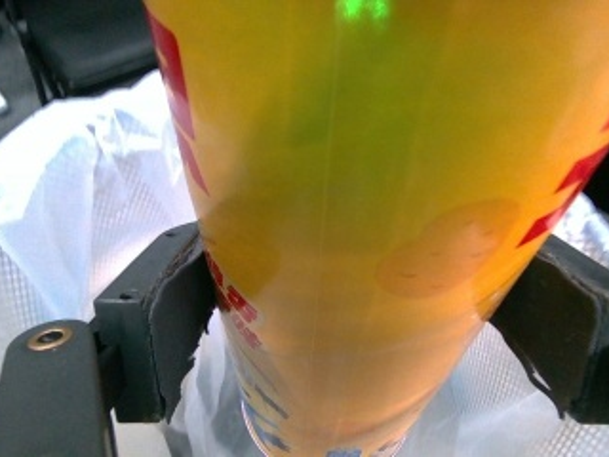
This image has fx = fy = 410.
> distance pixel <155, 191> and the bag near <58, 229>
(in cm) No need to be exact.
4cm
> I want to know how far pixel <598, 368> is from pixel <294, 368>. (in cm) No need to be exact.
5cm
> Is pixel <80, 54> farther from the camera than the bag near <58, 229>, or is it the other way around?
Pixel <80, 54>
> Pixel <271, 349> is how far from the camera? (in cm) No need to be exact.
8cm
